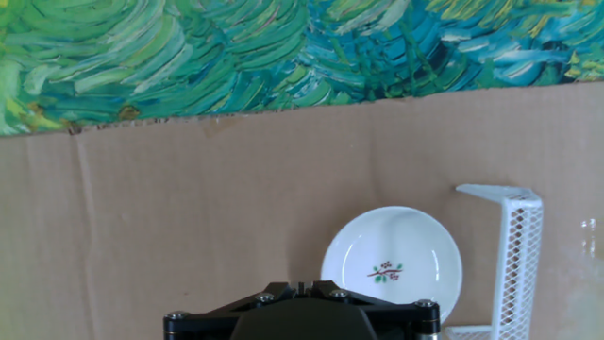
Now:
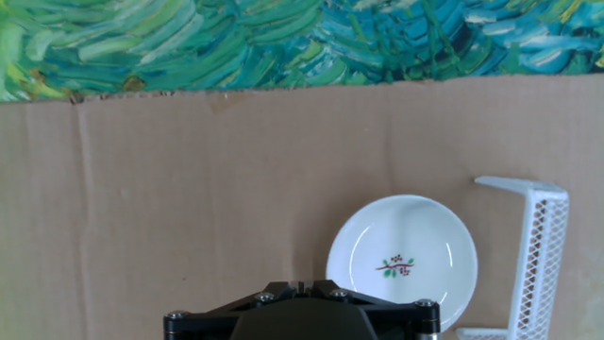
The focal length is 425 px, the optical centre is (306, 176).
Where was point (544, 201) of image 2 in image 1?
[519, 210]
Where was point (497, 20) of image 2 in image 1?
[472, 37]
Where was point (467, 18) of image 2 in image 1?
[443, 37]
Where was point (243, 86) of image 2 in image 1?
[234, 110]
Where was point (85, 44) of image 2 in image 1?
[80, 77]
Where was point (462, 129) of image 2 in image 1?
[442, 142]
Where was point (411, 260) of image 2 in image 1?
[400, 265]
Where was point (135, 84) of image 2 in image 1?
[130, 113]
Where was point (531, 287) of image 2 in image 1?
[511, 289]
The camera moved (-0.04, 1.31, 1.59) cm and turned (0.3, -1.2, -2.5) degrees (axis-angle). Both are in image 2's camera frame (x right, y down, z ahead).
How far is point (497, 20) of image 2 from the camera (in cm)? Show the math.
Same point in image 1: (472, 37)
Lens distortion: small
With the camera's turn undone = (472, 37) rotated by (-0.3, 1.2, 2.5) degrees = (488, 46)
Parallax in y = 46 - 20 = 26 px
Pixels from centre = 46 - 176 = -130 px
Depth = (focal length × move down - pixels from centre × move ahead) / parallax = (425 × 1.31 - (-130) × 1.59) / 26 = (556.75 - (-206.7)) / 26 = 763.45 / 26 = 29.4 cm
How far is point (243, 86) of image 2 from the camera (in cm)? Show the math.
Same point in image 1: (234, 110)
Lens distortion: small
With the camera's turn undone = (234, 110) rotated by (-0.3, 1.2, 2.5) degrees = (246, 110)
Parallax in y = 110 - 86 = 24 px
Pixels from centre = 110 - 176 = -66 px
Depth = (focal length × move down - pixels from centre × move ahead) / parallax = (425 × 1.31 - (-66) × 1.59) / 24 = (556.75 - (-104.94)) / 24 = 661.69 / 24 = 27.6 cm
